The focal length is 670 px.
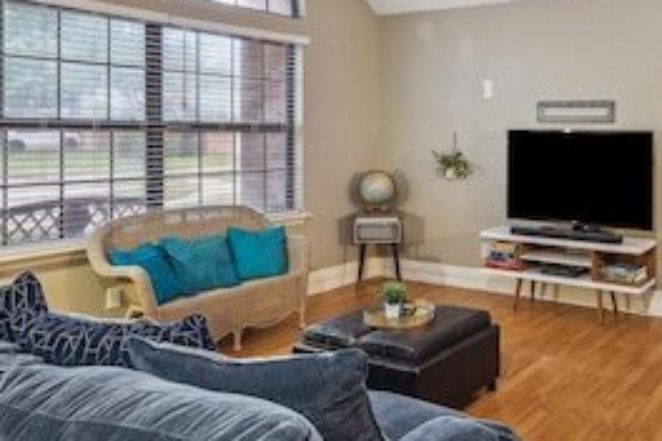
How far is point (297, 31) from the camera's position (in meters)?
5.49

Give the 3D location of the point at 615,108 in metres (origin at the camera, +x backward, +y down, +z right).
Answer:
(-4.61, -0.82, 2.11)

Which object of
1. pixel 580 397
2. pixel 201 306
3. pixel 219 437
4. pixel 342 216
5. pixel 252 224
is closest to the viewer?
pixel 219 437

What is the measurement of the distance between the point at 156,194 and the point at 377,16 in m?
2.57

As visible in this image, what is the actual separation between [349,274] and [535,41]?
2575 millimetres

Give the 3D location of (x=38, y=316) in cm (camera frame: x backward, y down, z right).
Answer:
(-212, 25, -74)

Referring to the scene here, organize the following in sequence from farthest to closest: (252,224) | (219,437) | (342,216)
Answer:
(342,216), (252,224), (219,437)

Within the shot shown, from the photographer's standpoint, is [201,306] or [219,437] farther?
[201,306]

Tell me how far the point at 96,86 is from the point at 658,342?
152 inches

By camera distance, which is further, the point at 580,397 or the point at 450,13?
the point at 450,13

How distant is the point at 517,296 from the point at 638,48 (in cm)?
209

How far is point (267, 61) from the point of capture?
5.44m

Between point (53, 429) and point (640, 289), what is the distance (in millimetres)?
3766

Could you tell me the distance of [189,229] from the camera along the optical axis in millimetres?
4750

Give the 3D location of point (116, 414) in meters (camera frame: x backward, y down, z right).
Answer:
(-1.41, 0.35, -0.36)

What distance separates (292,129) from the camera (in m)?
5.63

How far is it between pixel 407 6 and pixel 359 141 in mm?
1279

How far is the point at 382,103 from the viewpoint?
6239mm

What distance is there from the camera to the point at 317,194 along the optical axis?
5.81 metres

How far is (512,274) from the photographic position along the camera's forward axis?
15.9 feet

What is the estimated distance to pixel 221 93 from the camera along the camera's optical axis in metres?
5.21

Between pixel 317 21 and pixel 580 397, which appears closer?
pixel 580 397

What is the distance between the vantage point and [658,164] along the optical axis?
4412mm
